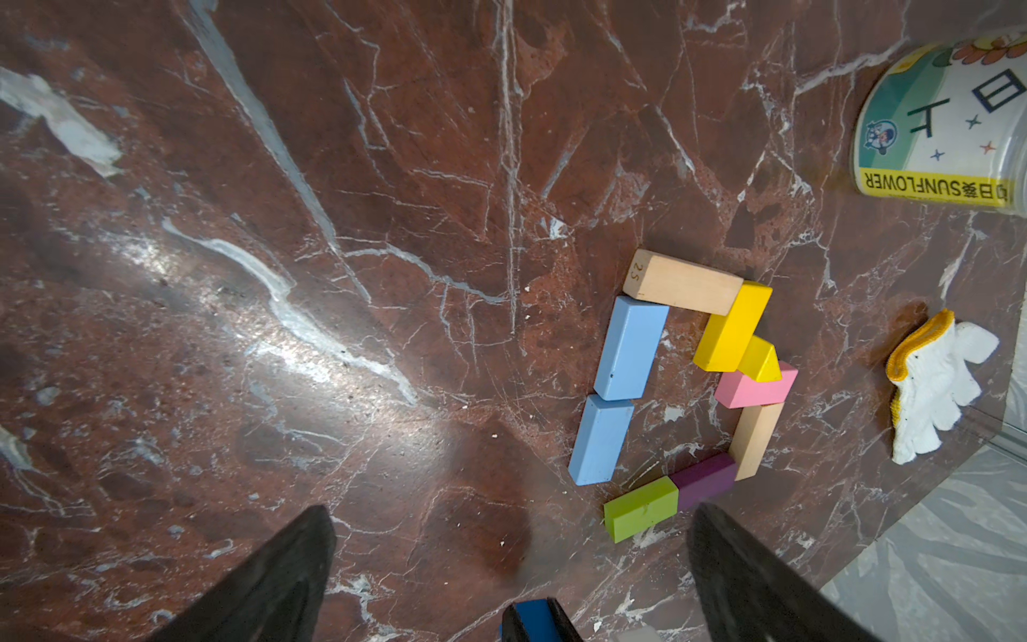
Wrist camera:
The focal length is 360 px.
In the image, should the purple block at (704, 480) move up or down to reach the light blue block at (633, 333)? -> up
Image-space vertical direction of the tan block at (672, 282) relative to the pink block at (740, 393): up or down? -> up
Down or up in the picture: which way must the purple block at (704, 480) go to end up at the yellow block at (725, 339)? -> up
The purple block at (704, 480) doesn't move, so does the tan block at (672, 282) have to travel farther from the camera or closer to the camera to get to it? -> farther
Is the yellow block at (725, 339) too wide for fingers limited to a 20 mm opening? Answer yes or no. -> Yes.
